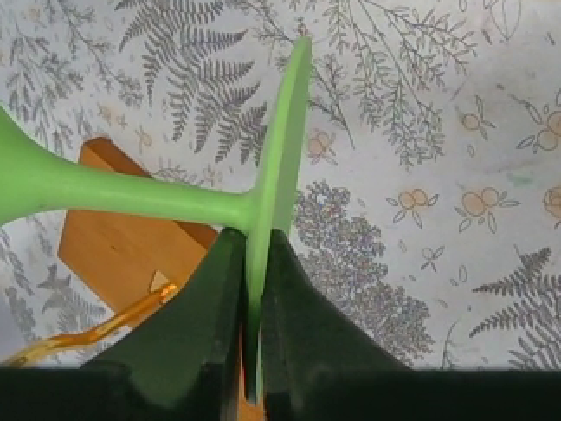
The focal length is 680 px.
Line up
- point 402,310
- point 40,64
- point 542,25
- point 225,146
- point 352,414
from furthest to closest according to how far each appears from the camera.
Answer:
1. point 40,64
2. point 225,146
3. point 402,310
4. point 542,25
5. point 352,414

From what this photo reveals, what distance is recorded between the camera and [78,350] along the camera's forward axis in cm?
62.3

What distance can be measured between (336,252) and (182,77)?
0.148 metres

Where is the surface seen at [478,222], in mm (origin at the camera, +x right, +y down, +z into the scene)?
(101, 6, 347)

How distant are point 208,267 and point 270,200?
23 mm

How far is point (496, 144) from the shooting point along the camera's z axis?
0.327 metres

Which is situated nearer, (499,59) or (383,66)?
(499,59)

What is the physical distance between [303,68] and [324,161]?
0.237 m

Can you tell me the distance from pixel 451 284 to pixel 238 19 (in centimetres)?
19.2

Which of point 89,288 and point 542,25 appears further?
point 89,288

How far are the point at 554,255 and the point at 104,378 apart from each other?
32.7cm

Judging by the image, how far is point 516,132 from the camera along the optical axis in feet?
1.044

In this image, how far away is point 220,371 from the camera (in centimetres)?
7.6

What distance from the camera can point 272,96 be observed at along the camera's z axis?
39.2cm

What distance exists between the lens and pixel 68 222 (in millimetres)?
524

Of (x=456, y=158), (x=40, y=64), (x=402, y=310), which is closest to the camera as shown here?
(x=456, y=158)

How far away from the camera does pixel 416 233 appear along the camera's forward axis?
0.370 metres

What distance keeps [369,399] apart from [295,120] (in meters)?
0.115

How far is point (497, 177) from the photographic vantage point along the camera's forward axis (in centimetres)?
33.2

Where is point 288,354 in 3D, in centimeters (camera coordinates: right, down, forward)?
(0.1, 1.7, 8.3)

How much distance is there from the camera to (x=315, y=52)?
14.35 inches

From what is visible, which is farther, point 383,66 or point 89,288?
point 89,288

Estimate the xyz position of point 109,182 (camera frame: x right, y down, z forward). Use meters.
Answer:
(-0.035, -0.006, 0.139)
